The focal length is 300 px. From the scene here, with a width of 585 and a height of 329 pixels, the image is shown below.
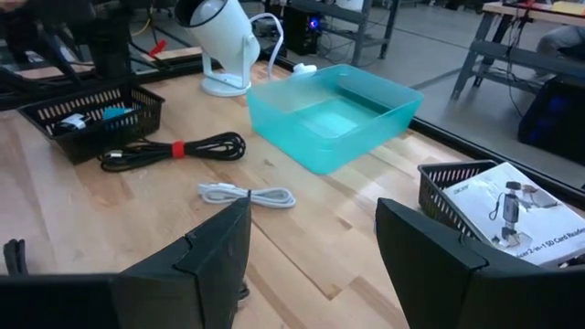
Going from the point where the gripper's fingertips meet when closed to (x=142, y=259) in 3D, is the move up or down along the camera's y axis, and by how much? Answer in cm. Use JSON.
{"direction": "down", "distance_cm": 7.4}

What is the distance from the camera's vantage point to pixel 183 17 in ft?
1.699

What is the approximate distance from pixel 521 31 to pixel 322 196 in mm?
3270

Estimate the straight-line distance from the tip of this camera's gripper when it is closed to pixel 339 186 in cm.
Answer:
29.6

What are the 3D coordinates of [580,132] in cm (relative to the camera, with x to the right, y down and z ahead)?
(203.2, -21.8, 206.8)

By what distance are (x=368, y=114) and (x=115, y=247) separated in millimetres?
465

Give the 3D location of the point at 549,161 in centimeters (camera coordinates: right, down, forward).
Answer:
(184.3, -2.0, 209.8)

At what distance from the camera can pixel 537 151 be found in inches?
86.43

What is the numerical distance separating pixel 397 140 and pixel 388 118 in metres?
0.073

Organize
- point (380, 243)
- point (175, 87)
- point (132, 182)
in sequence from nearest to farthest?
point (380, 243) → point (132, 182) → point (175, 87)

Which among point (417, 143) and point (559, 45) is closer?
point (417, 143)

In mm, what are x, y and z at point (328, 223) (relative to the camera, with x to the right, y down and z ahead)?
(44, 68, 346)

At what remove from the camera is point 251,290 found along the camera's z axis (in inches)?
10.73

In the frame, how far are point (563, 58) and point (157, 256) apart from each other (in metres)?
3.150

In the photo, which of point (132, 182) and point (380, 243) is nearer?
point (380, 243)

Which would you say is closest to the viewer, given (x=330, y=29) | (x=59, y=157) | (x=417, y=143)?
(x=59, y=157)

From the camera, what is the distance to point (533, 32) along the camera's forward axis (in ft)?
8.737

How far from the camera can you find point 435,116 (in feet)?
8.308

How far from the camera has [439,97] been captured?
2.855m

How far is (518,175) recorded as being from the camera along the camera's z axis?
33.2cm

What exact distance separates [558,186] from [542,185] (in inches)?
0.69

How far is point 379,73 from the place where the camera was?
323.2 centimetres

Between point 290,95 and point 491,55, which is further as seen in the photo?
point 491,55

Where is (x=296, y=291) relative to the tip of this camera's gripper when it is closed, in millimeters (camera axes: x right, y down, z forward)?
(-5, 99, 166)

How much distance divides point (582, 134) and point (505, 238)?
2.569 metres

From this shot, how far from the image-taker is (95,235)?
0.307 m

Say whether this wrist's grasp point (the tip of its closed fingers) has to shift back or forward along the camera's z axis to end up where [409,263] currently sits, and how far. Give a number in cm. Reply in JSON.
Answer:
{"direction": "back", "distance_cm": 2.7}
